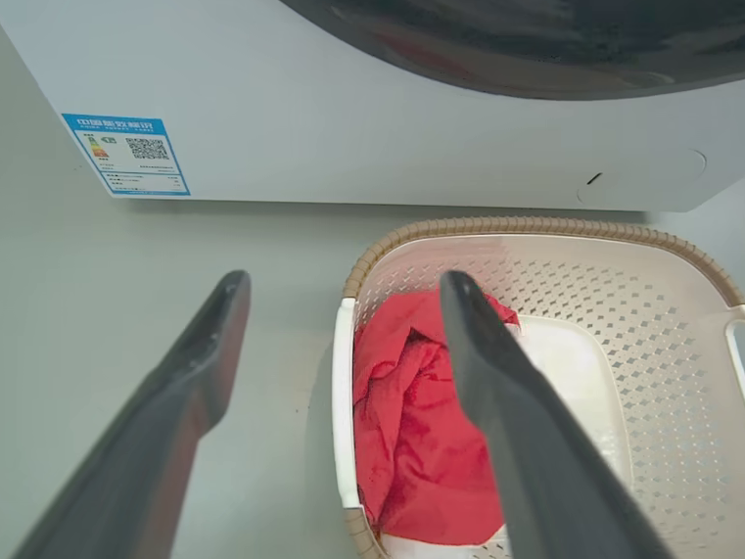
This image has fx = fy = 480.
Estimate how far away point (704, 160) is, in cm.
41.7
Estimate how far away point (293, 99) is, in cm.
32.8
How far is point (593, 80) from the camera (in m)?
0.271
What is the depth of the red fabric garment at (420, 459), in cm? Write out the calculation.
Real span: about 15.8 cm
Edge pixels: (381, 303), (442, 544)
Span in pixels = sqrt((442 - 381)^2 + (544 - 303)^2) = 249 px
Distance from the camera = focal length * real span / span in pixels = 480 * 15.8 / 249 = 30.5 cm
